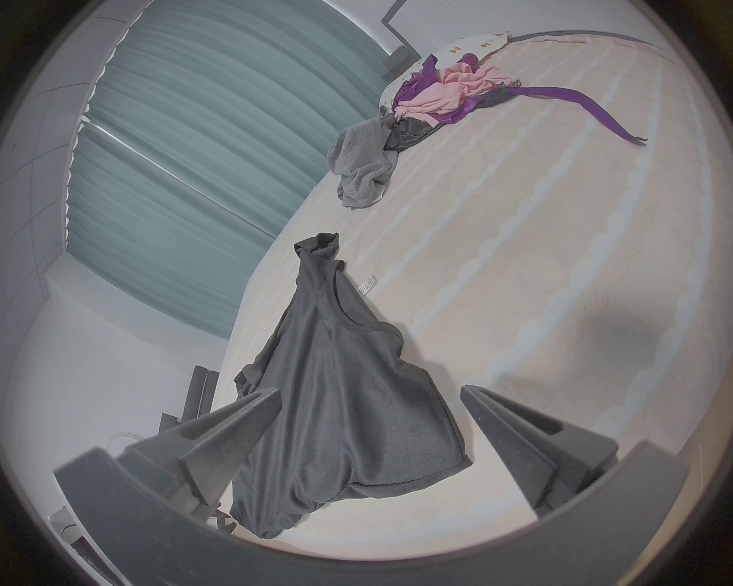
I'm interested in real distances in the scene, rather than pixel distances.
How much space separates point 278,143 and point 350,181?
1.307 meters

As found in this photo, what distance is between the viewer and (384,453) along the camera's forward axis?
135 mm

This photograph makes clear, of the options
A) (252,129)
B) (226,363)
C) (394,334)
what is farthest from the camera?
(252,129)

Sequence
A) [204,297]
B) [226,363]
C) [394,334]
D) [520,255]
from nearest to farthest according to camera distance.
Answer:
[520,255] → [394,334] → [226,363] → [204,297]

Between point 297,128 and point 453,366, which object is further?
point 297,128

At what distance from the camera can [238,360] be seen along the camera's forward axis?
0.605m

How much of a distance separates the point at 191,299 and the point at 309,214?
1977 mm

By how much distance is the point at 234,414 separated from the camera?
5.9 centimetres

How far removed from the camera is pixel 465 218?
0.189m

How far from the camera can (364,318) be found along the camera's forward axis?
217mm

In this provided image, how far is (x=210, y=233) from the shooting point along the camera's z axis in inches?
55.28

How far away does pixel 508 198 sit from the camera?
0.157 meters

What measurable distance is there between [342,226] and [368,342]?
0.989 feet

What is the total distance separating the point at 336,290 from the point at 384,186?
9.44 inches

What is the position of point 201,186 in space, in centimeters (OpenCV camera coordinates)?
(-128.8, -83.3, 114.3)

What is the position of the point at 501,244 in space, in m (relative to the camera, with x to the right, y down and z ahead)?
(0.117, -0.042, 0.148)

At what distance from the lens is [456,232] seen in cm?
19.0

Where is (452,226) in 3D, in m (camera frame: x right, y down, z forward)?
(0.094, -0.072, 0.198)

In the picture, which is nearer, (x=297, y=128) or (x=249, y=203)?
(x=297, y=128)

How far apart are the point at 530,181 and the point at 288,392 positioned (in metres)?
0.407

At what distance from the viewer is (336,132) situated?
46.38 inches

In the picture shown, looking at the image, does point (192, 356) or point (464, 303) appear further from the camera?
point (192, 356)

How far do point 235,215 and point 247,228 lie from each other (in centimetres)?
14.8
